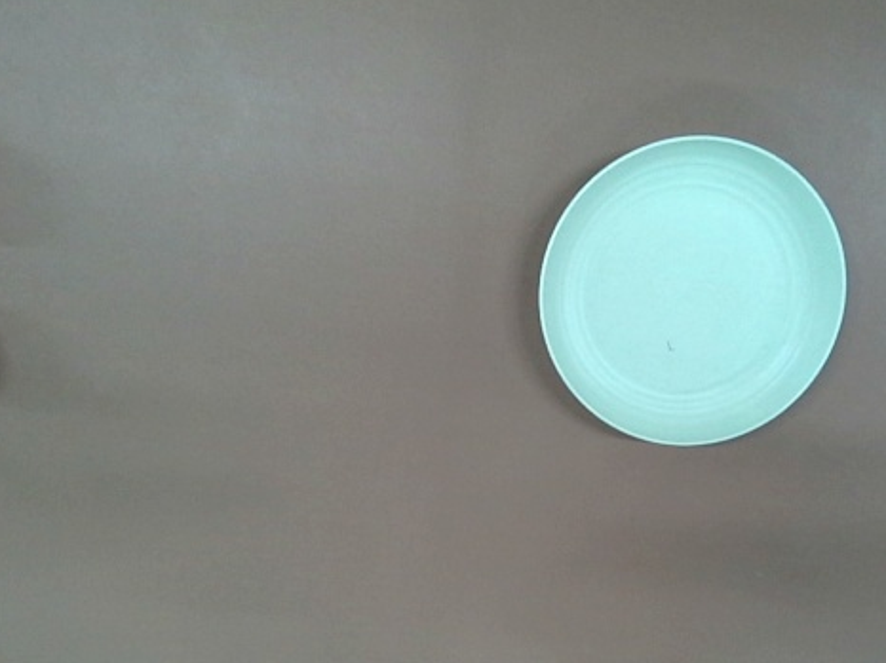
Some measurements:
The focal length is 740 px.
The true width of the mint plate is 9 inches.
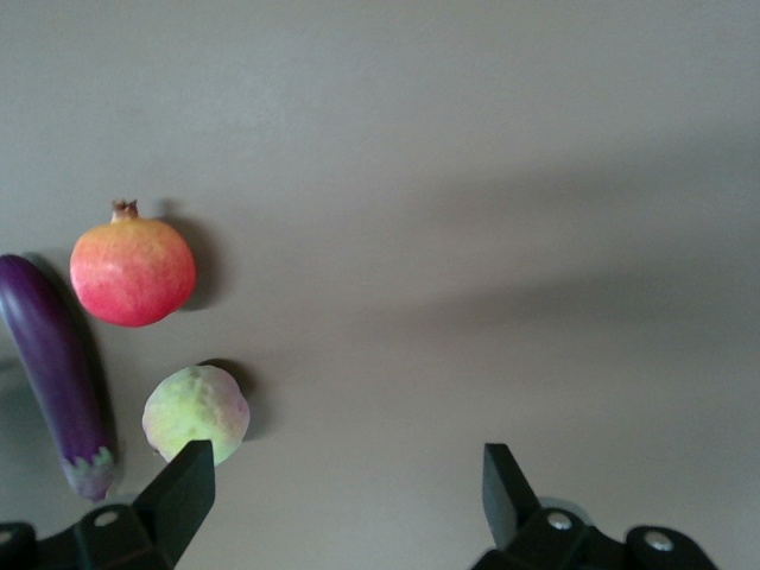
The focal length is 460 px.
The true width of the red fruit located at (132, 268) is 3 inches.
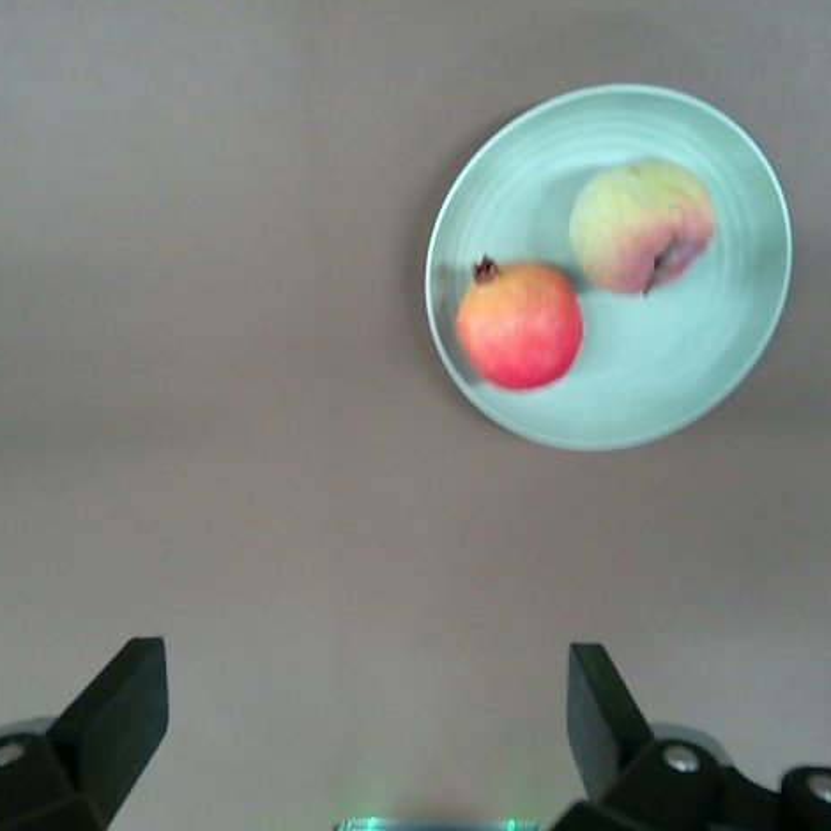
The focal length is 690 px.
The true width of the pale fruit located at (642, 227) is 3 inches.
